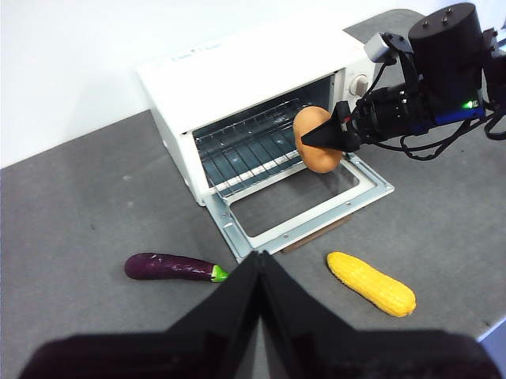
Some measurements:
**Question:** how far in front of the tool tip is the yellow corn cob at pixel (380, 288), along the approach
(in cm) Number only.
**Answer:** 31.7

**Question:** Based on the hand-eye camera, up or down to aim at the yellow corn cob at pixel (380, 288)?
**Answer:** down

**Question:** How far across, left or right, is the yellow corn cob at pixel (380, 288) from the jaws? (in cm) Number only. Count right as positive.
**Answer:** 16.8

